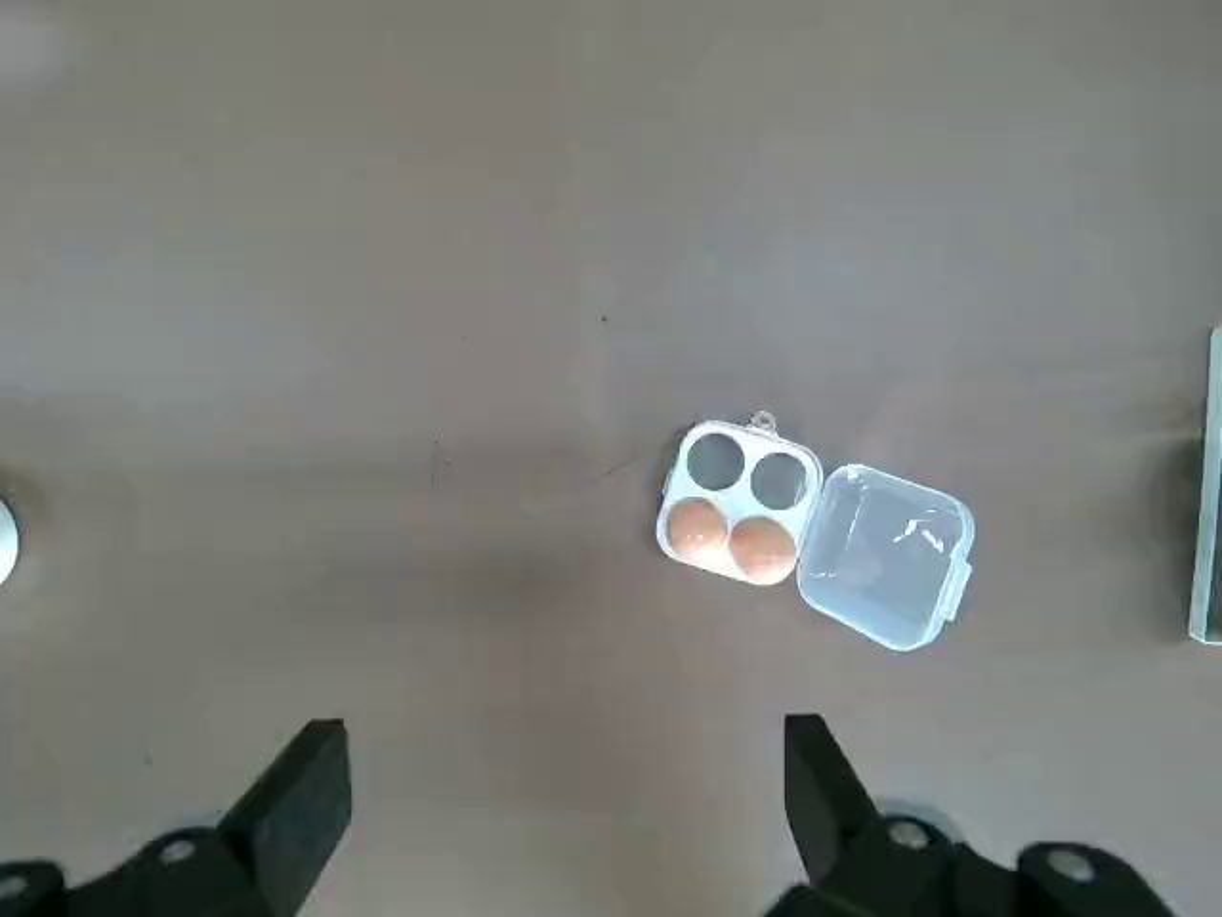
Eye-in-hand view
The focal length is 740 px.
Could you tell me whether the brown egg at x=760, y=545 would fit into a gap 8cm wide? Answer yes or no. Yes
